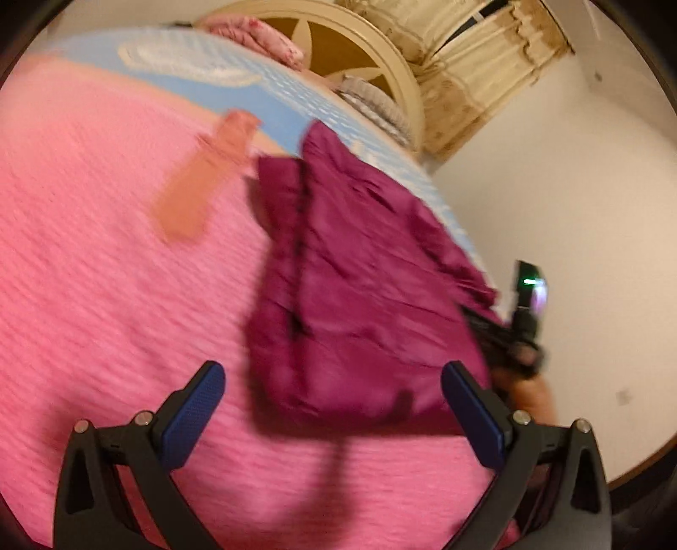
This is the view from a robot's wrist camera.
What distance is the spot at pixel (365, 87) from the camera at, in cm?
116.1

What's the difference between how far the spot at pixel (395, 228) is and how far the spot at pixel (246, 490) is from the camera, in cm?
17.1

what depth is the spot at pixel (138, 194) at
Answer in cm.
12.3

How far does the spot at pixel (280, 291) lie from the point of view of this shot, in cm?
12.8

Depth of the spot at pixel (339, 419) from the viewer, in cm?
10.5

